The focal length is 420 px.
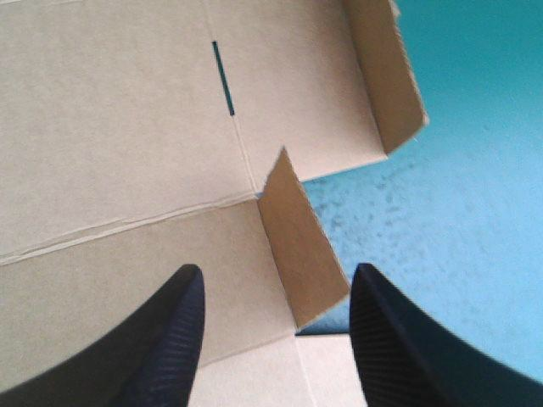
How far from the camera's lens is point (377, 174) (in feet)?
1.04

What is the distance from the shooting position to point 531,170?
1.121ft

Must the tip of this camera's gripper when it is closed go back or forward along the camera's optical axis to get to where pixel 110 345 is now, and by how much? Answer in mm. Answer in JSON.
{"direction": "back", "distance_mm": 44}

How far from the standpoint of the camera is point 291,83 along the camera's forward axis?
1.044 feet

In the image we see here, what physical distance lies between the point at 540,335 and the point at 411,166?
0.523ft

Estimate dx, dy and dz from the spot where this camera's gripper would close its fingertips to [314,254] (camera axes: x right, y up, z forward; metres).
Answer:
(0.022, -0.005, 0.096)

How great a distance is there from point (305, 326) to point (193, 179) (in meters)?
0.12

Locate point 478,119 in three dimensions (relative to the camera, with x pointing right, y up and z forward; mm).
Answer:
(168, 52, 342)

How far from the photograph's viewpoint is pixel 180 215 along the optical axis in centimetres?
28.7

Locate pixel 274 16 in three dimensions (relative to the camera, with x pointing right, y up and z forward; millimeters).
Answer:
(3, 129, 324)

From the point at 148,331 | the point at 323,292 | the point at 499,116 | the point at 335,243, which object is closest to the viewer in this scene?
the point at 148,331

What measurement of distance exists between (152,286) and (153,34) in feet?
0.58

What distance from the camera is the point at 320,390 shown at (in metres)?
0.28

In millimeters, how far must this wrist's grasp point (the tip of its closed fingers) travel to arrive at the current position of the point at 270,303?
173

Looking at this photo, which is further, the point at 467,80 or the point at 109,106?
the point at 467,80

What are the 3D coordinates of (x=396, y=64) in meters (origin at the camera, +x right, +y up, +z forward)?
(0.082, 0.078, 0.275)

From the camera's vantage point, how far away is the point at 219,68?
12.18 inches

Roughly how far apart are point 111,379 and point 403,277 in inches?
10.75

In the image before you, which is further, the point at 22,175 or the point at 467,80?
the point at 467,80

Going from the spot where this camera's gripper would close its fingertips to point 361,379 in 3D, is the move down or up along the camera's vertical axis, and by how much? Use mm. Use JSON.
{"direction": "down", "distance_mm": 19}

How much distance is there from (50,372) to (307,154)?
255 mm

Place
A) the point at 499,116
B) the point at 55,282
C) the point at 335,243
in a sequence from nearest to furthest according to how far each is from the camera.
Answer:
the point at 55,282, the point at 335,243, the point at 499,116

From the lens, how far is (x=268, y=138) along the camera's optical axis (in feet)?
1.01

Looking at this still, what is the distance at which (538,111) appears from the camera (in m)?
0.35

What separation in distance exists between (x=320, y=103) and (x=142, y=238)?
16.2cm

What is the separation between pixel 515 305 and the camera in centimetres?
31.9

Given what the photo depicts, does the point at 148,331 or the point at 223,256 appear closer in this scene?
the point at 148,331
